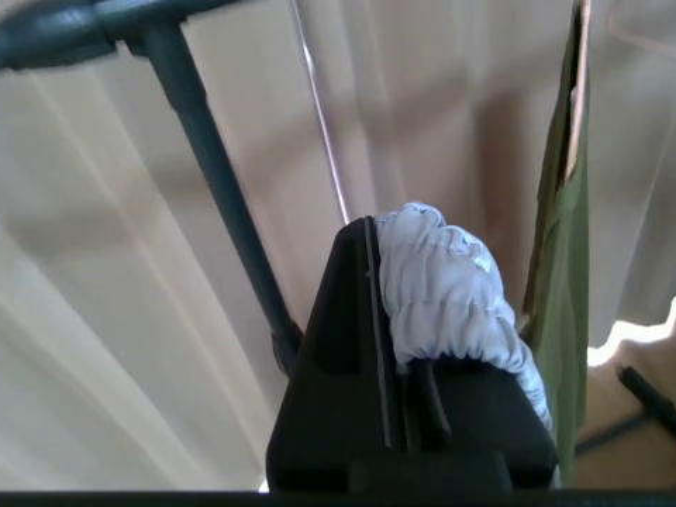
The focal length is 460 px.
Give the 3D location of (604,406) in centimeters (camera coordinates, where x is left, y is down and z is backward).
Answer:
(-61.7, 35.3, -103.6)

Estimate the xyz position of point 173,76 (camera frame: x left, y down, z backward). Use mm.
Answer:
(89, -96, -250)

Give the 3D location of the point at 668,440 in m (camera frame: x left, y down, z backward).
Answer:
(-0.717, 0.406, -0.966)

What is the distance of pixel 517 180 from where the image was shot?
2.153 feet

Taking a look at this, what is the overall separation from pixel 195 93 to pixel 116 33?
0.154ft

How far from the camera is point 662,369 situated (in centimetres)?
107.5

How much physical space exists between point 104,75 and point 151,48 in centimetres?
20.1

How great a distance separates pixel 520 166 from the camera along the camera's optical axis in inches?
25.15

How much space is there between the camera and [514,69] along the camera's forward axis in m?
0.535

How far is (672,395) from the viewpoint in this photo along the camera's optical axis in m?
1.034

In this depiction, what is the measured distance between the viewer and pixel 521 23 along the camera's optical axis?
1.642 feet

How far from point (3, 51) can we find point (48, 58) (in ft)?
0.059

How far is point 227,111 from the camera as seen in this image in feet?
1.506

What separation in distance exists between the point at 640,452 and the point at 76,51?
1.194m

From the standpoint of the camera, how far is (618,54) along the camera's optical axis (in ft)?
1.885

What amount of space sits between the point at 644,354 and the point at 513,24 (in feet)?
3.208

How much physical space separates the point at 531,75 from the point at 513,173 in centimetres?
14.5

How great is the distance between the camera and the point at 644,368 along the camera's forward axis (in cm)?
108.6
